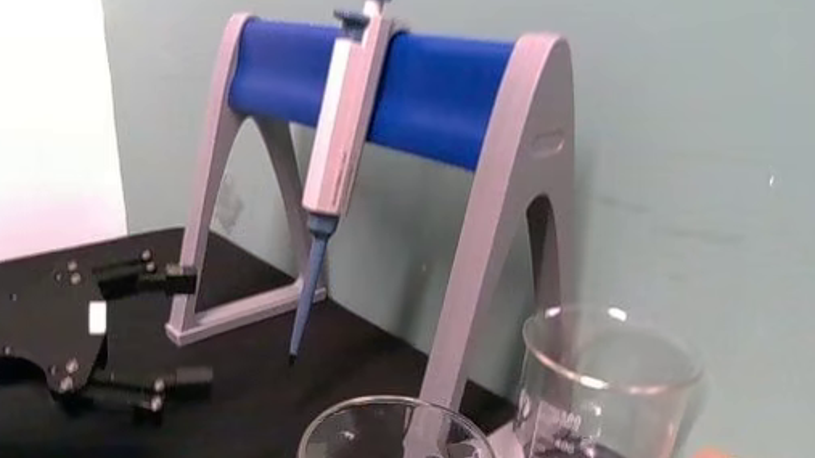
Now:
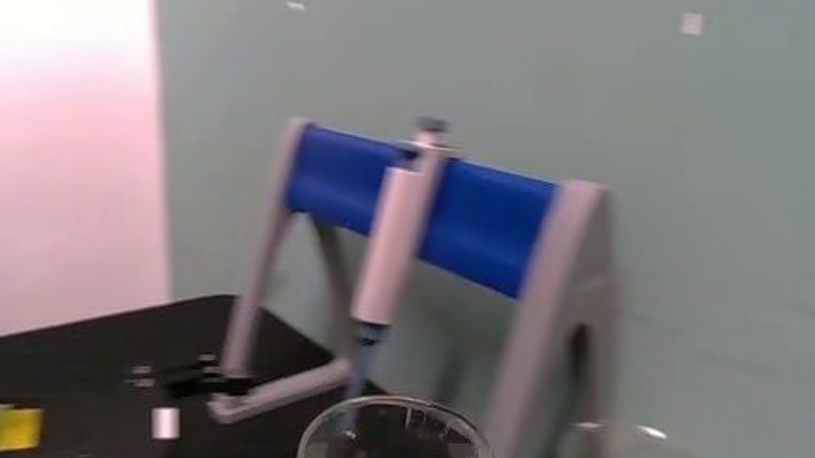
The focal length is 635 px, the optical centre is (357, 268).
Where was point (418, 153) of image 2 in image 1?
[364, 21]
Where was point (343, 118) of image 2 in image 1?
[292, 20]
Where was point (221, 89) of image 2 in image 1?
[165, 6]
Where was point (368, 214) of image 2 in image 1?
[316, 103]
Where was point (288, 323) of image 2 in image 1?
[247, 250]
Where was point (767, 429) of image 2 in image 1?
[737, 302]
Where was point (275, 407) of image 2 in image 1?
[233, 327]
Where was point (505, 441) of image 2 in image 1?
[465, 322]
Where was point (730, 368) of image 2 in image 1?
[699, 241]
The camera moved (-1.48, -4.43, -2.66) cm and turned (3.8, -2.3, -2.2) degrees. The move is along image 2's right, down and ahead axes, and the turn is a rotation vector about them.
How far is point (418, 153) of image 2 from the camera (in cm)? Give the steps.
Same point in image 1: (364, 21)
Lens distortion: small
Without the rotation = (364, 21) rotated by (-3.8, 2.3, 2.2) degrees = (398, 69)
Parallax in y = 69 - 153 = -84 px
Pixels from centre = 69 - 268 = -199 px
Depth = (focal length * move down - pixels from centre * move ahead) / parallax = (635 * (-4.43) - (-199) * (-2.66)) / (-84) = (-2813.05 - 529.34) / (-84) = -3342.39 / (-84) = 39.8 cm
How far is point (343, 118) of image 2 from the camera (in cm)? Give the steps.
Same point in image 1: (292, 20)
Lens distortion: small
Without the rotation = (292, 20) rotated by (-3.8, 2.3, 2.2) degrees = (327, 66)
Parallax in y = 66 - 118 = -52 px
Pixels from centre = 66 - 268 = -202 px
Depth = (focal length * move down - pixels from centre * move ahead) / parallax = (635 * (-4.43) - (-202) * (-2.66)) / (-52) = (-2813.05 - 537.32) / (-52) = -3350.37 / (-52) = 64.4 cm
